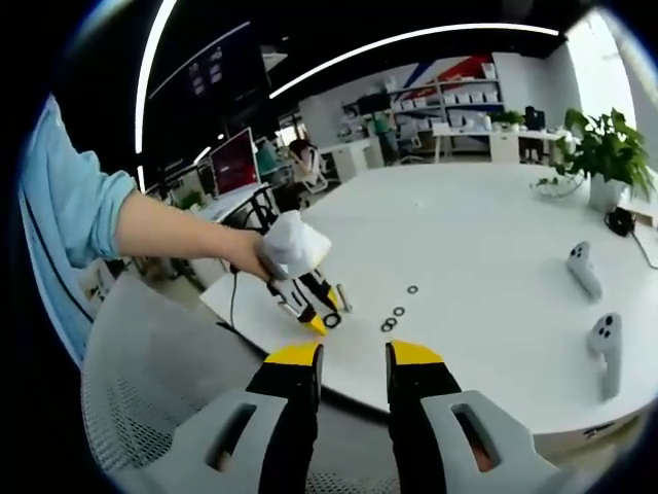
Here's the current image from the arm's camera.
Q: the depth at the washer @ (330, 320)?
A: 37.2 cm
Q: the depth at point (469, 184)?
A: 72.9 cm
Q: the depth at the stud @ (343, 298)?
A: 36.7 cm
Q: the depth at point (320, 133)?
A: 582.3 cm
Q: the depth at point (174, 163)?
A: 404.5 cm
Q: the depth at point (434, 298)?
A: 34.4 cm
